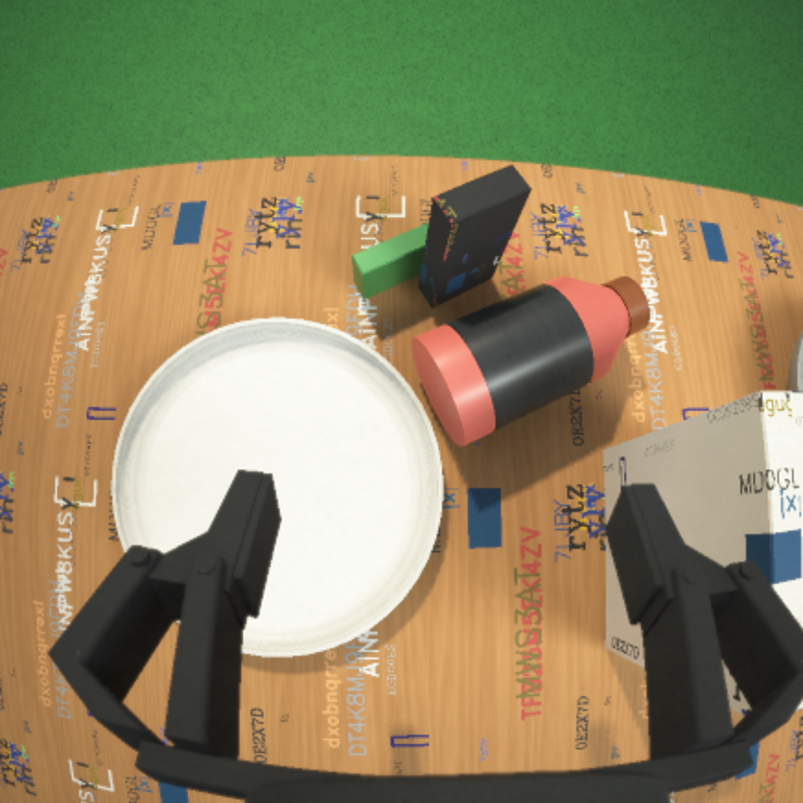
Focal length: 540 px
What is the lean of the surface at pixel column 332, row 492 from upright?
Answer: 90 deg
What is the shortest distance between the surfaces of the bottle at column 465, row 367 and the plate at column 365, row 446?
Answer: 0.007 m
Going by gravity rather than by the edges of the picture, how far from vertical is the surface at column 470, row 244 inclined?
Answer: 0 deg
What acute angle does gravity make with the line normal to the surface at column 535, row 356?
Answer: 17 deg
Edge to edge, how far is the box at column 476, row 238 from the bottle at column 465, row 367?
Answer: 0.019 m
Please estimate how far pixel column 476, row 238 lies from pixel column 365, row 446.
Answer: 0.110 m
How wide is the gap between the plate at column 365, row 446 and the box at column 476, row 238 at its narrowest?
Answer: 0.040 m
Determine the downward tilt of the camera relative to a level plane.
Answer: 77 deg
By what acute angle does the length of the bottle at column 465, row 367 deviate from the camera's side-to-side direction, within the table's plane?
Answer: 25 deg
